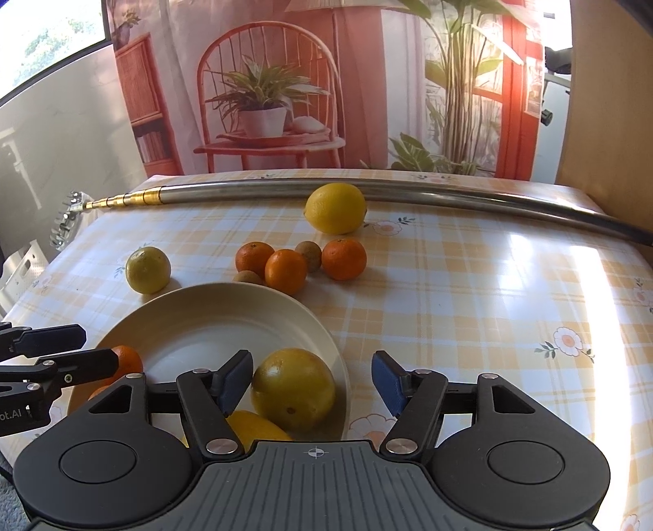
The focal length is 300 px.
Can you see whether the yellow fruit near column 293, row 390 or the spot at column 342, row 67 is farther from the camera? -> The spot at column 342, row 67.
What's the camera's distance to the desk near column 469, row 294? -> About 9.2in.
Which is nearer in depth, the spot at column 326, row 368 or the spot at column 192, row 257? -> The spot at column 326, row 368.
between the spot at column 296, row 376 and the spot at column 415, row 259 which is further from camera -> The spot at column 415, row 259.
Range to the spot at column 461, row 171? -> About 25.7in.
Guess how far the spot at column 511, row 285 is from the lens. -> About 9.2in.
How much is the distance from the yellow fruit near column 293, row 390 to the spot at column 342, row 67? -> About 28.3in.
